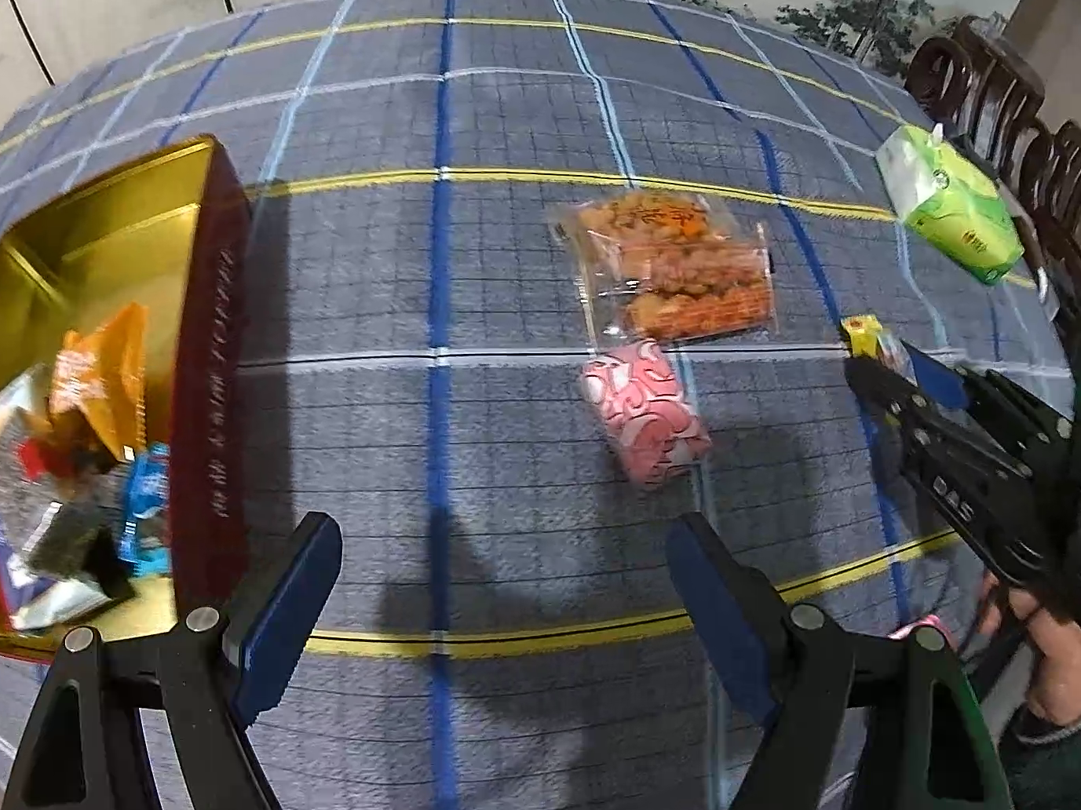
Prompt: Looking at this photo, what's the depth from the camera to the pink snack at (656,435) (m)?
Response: 0.163 m

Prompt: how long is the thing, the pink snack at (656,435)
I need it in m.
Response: 0.052 m

